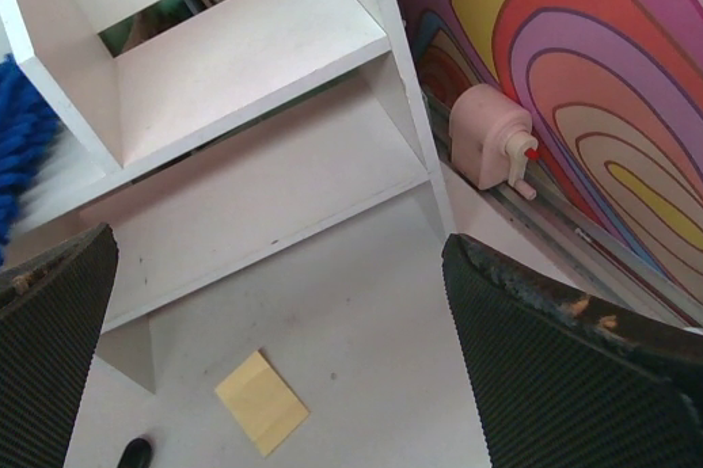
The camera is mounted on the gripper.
If you measured the yellow note at pixel (263,404) with a tape, what would you get along its longest side?
1: 75 mm 2: 42 mm
-> 1
How far should the jaws open to grab the yellow note at pixel (263,404)?
1: 49 mm 2: 24 mm 3: 12 mm
-> 1
